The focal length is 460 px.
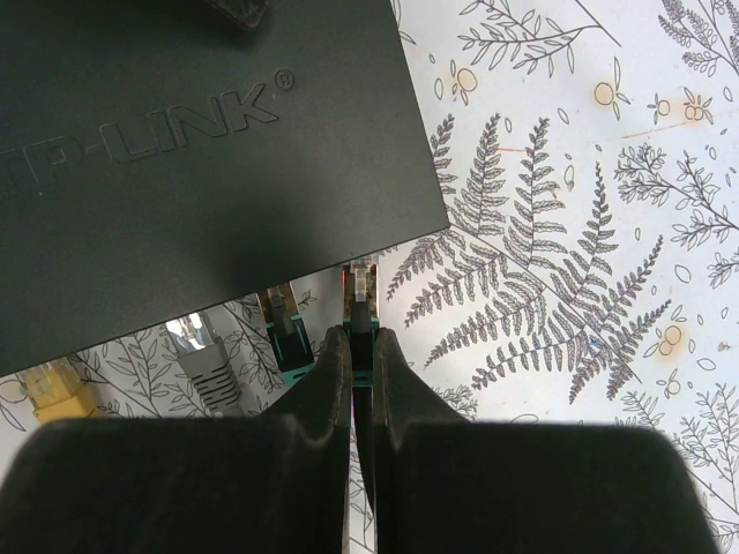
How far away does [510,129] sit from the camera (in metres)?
0.166

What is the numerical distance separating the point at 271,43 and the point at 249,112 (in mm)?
19

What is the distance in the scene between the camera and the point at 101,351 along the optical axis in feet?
0.489

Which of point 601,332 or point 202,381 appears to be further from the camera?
point 601,332

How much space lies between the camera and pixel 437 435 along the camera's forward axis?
0.034 m

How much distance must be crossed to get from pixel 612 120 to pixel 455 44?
69 millimetres

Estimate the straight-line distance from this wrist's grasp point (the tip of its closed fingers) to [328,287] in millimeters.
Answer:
25

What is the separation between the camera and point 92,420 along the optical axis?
0.035m

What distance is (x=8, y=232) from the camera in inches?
4.55

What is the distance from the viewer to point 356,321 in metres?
0.142

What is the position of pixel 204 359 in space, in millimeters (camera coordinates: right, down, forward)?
(-52, 25, 144)

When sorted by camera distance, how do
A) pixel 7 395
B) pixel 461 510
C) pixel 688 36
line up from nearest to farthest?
pixel 461 510 < pixel 7 395 < pixel 688 36

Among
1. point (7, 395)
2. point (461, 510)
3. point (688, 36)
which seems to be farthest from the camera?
point (688, 36)

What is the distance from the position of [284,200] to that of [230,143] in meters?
0.020

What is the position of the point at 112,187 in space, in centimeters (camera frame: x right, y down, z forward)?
(-6.7, -2.5, 11.7)

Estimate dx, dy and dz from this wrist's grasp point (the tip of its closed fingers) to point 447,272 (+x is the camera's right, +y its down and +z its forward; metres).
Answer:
(0.030, -0.023, 0.020)

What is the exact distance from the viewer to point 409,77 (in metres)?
0.130

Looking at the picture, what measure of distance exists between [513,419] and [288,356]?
0.330ft

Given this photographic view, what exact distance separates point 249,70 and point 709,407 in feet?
0.772

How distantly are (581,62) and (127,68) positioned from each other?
153 millimetres

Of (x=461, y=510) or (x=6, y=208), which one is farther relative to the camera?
(x=6, y=208)

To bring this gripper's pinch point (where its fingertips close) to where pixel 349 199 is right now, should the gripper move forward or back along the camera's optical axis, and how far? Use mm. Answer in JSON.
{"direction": "back", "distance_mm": 19}

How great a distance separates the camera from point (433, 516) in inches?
1.23

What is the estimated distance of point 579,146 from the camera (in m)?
0.172

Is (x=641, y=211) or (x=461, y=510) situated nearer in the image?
(x=461, y=510)

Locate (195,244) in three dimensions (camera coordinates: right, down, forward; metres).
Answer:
(-0.047, -0.010, 0.122)

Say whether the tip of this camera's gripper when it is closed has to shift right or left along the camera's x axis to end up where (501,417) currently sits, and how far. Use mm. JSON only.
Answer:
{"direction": "right", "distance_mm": 55}
